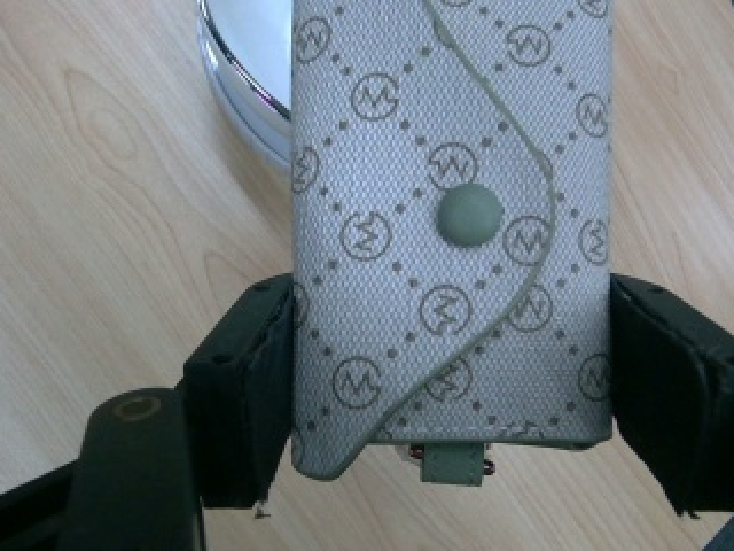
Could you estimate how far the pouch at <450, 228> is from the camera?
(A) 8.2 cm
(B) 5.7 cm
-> A
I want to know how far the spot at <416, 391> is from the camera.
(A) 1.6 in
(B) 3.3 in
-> B
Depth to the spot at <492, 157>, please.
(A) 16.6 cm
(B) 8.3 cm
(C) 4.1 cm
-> B
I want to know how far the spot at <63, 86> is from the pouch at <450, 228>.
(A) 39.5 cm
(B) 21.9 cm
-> B
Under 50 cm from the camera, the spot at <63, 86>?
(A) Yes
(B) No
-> A
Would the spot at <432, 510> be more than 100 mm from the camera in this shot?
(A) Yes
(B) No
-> A
